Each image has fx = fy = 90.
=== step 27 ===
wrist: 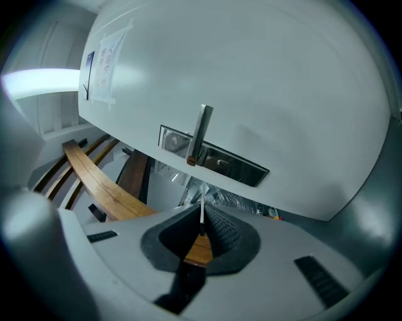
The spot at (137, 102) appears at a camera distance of 24 centimetres.
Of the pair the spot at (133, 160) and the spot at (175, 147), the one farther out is the spot at (133, 160).
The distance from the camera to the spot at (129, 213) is 37 centimetres.
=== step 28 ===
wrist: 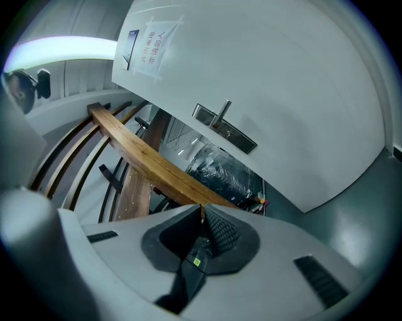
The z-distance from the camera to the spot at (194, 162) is 119 centimetres.
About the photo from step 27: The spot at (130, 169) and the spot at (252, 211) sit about 133 centimetres from each other.
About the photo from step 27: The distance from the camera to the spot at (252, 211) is 84 centimetres.
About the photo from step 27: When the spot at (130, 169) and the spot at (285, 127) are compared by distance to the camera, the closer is the spot at (285, 127).
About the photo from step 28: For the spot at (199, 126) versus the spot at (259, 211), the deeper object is the spot at (259, 211).
